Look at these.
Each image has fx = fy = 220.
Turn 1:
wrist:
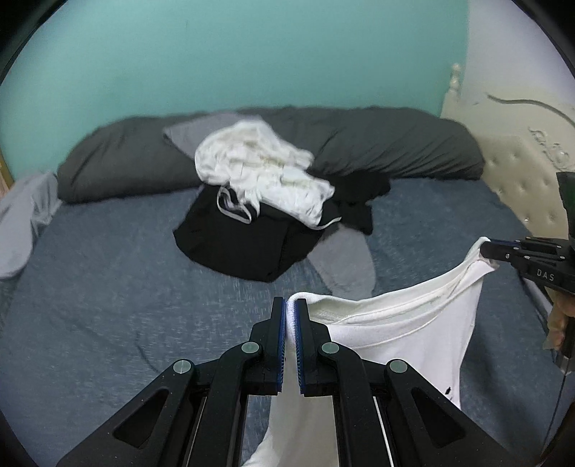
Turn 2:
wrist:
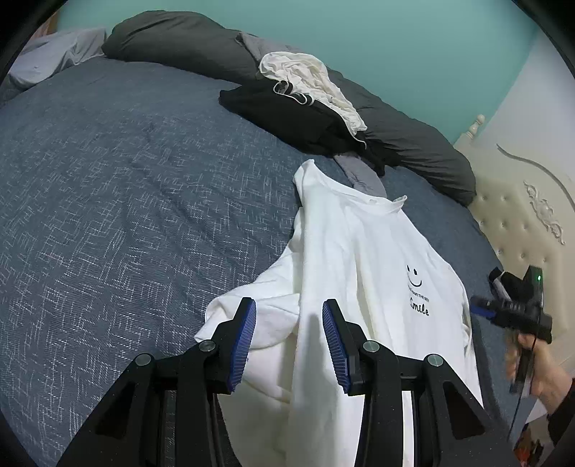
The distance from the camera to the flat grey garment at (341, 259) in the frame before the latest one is 0.435 m.
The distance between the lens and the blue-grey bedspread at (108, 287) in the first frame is 0.351 m.
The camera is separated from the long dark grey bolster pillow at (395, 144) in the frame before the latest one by 0.623 m.
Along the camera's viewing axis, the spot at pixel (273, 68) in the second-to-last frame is 0.609 m out.
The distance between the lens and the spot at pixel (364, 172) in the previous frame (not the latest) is 0.627 m.
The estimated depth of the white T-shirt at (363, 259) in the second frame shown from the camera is 0.230 m.
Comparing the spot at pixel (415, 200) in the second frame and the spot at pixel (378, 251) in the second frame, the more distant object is the spot at pixel (415, 200) in the second frame.
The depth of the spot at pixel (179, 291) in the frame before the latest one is 0.372 m.
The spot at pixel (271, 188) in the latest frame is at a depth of 0.266 m.
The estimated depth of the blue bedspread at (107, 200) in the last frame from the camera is 0.146 m.
